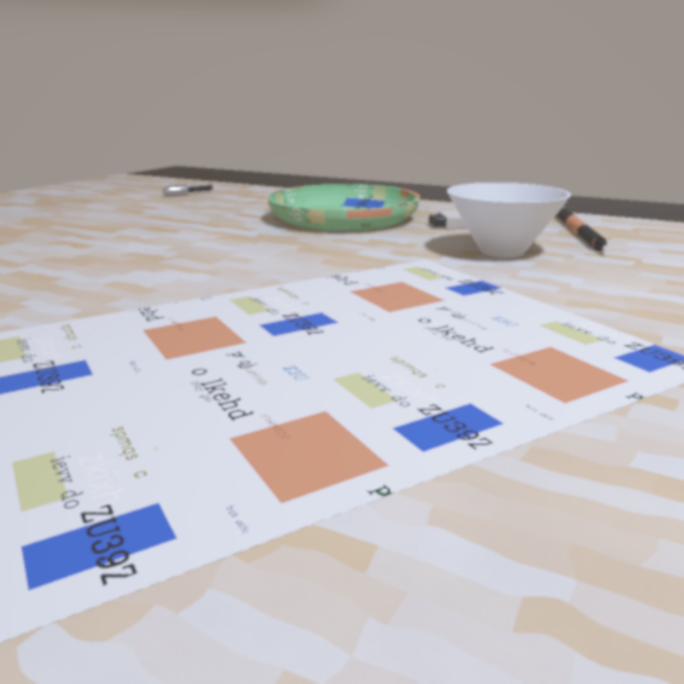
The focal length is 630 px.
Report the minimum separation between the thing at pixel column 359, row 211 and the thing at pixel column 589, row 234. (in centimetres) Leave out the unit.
12
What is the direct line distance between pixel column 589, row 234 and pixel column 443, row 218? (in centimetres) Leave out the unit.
12
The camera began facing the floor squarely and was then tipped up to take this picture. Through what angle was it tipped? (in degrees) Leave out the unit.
67
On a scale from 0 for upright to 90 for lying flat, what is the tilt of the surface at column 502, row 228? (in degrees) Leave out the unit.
32
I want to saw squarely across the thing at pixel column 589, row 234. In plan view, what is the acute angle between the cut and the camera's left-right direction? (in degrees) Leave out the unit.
5
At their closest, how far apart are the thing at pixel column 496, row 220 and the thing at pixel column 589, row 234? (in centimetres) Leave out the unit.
4
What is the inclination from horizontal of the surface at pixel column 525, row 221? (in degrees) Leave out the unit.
58
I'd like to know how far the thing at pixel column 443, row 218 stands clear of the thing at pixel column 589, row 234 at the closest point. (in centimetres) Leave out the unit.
8
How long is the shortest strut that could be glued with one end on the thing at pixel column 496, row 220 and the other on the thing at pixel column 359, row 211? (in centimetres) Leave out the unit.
6
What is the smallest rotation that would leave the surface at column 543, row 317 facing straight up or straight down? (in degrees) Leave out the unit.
0
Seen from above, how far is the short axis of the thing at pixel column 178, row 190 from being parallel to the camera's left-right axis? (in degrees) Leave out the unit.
58
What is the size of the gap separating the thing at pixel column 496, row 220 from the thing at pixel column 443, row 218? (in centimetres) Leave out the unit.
5
